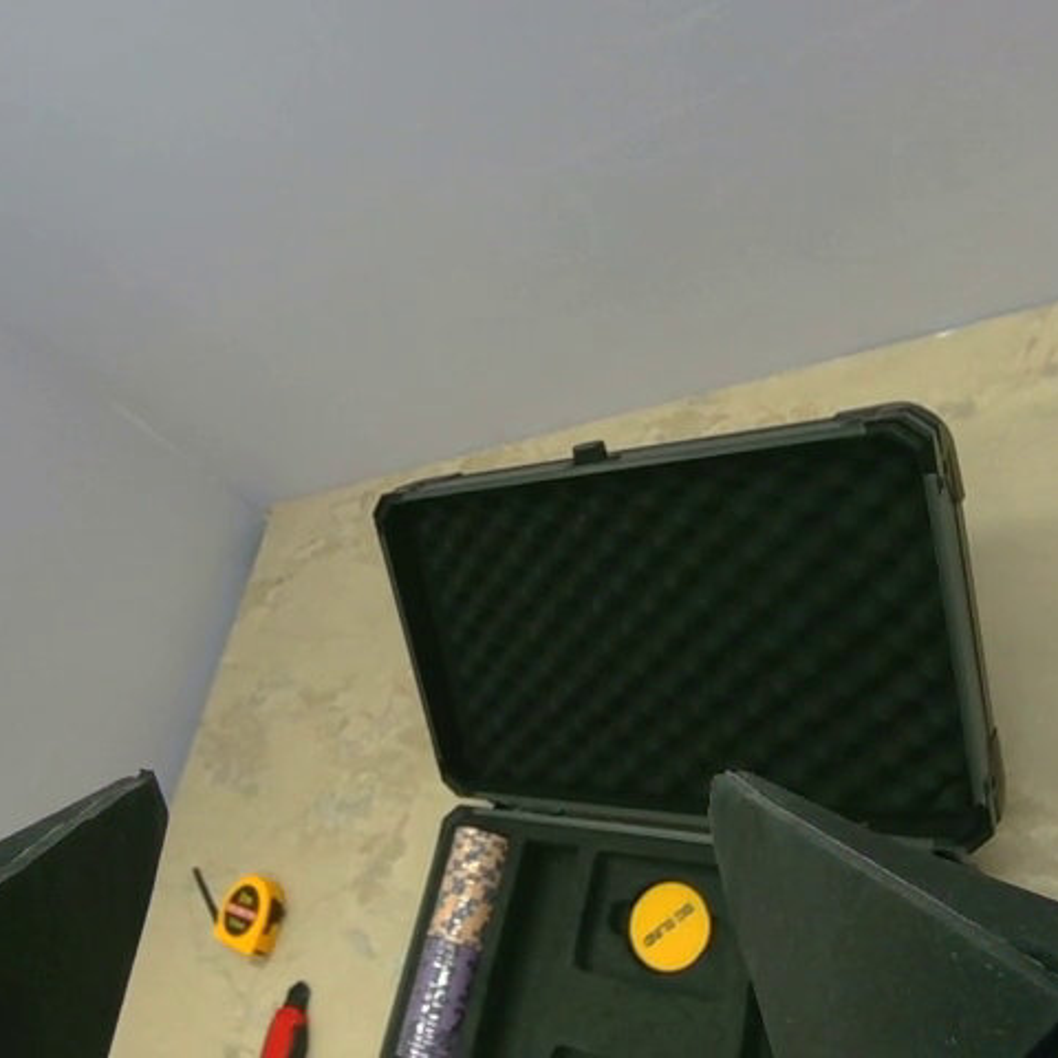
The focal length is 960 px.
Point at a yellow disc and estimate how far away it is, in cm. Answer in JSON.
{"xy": [671, 924], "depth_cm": 53.3}
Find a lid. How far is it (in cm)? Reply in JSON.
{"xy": [684, 605], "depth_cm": 51.9}
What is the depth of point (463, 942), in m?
0.575
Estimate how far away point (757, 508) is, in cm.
47.5
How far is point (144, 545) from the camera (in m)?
0.978
